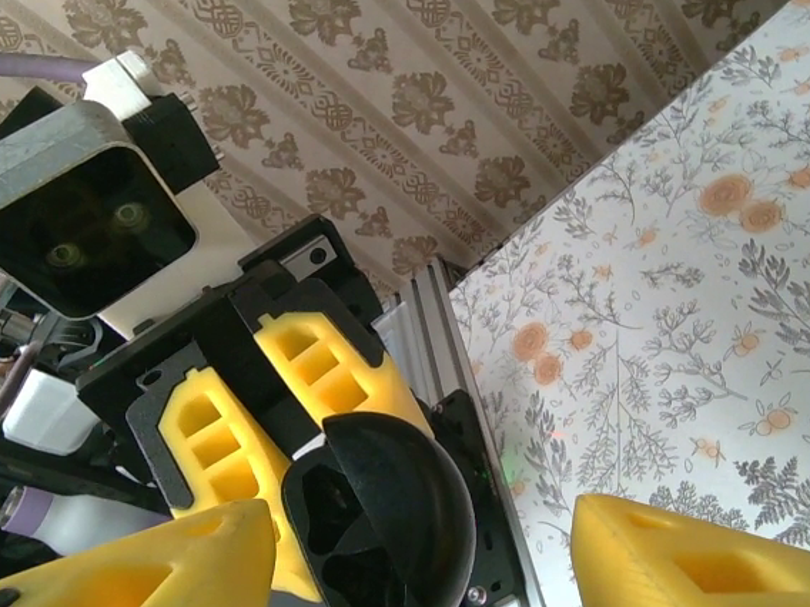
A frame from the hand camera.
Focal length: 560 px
In the image from the wrist camera, what shift lines the gripper up on the case at pixel x=384, y=537? [cm]
Answer:
left 0.7, down 1.0
Can you tell how far the case at pixel x=384, y=537 is from the camera? [cm] Leave out the unit.
Answer:
10.3
